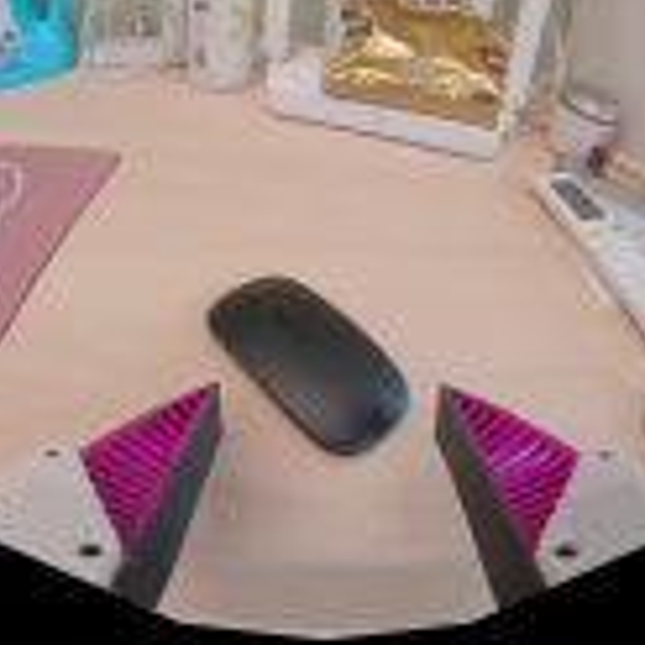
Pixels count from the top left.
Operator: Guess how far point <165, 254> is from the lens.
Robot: About 27.6 centimeters.
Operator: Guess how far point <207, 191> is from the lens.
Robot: About 32.0 centimeters.
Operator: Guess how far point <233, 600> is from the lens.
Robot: About 16.0 centimeters.
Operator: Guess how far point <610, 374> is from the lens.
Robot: About 24.0 centimeters.
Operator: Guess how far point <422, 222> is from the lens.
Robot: About 31.5 centimeters.
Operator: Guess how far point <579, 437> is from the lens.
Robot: About 21.4 centimeters.
